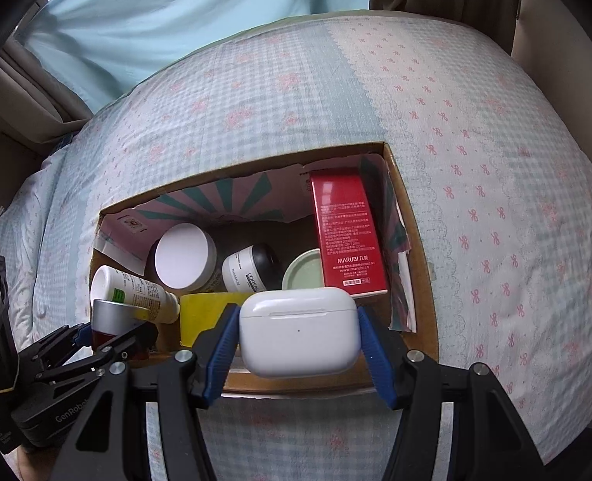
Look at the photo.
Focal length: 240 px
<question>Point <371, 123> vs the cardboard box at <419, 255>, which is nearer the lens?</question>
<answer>the cardboard box at <419, 255></answer>
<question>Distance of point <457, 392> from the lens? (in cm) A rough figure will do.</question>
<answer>It's roughly 6 cm from the lens.</answer>
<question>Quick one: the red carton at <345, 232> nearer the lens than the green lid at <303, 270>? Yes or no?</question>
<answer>Yes</answer>
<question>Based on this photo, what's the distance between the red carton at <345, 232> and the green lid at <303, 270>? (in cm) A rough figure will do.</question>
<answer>They're about 6 cm apart.</answer>
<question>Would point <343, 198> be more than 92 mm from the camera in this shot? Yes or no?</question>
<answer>Yes</answer>
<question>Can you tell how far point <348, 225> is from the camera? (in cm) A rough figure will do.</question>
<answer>Looks like 17 cm.</answer>
